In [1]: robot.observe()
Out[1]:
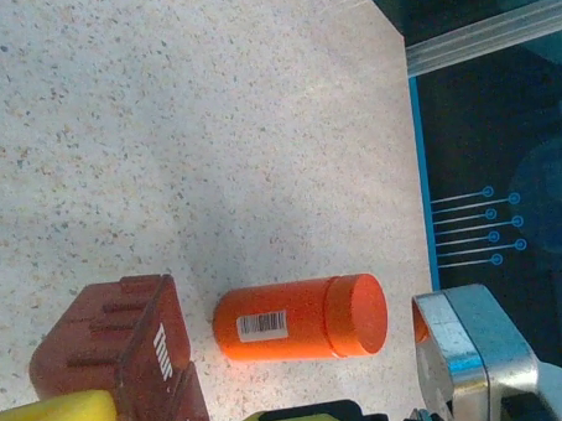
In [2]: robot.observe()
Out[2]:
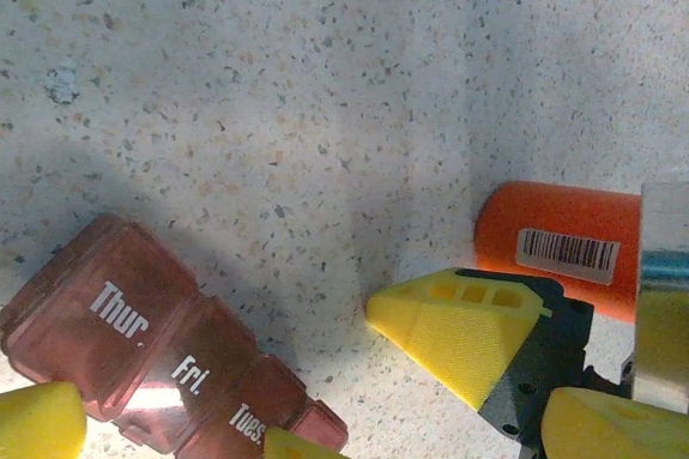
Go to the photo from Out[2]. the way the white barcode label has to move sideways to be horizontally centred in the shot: left.
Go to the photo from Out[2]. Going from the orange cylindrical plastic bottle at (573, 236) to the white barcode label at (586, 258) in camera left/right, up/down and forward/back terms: 0.1 inches right, 0.3 inches down and 0.2 inches back.
